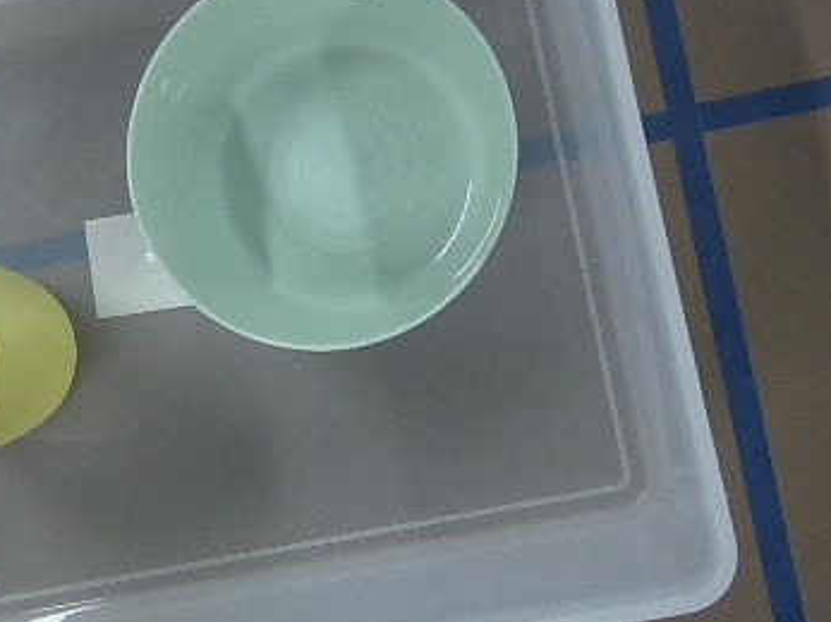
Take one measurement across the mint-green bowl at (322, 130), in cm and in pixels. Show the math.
Real size ≈ 12.1 cm
Edges: (166, 267), (481, 36)
Apparent size = sqrt((481 - 166)^2 + (267 - 36)^2) = 391 px
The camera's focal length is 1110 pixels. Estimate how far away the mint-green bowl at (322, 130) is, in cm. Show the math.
Depth = focal length * real size / apparent size = 1110 * 12.1 / 391 = 34.4 cm
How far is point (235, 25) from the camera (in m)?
0.35
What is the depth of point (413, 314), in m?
0.35
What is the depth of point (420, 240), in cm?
37.6
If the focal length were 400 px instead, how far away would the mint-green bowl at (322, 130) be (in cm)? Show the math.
Depth = focal length * real size / apparent size = 400 * 12.1 / 391 = 12.4 cm
